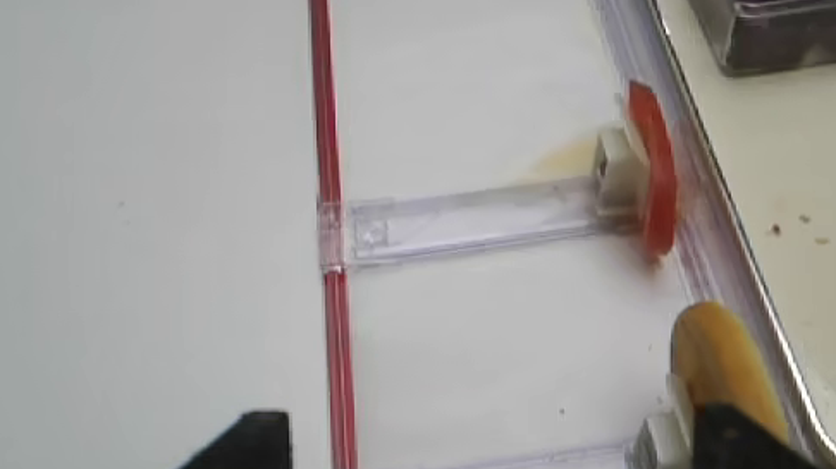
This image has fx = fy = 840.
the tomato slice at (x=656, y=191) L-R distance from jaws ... right by 72 mm
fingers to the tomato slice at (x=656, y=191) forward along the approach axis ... 237 mm
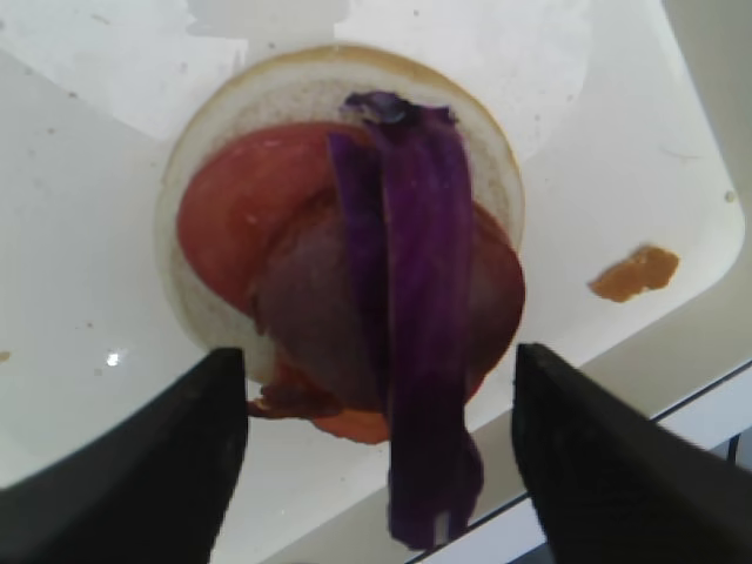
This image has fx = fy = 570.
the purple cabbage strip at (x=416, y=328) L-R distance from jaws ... right by 6 mm
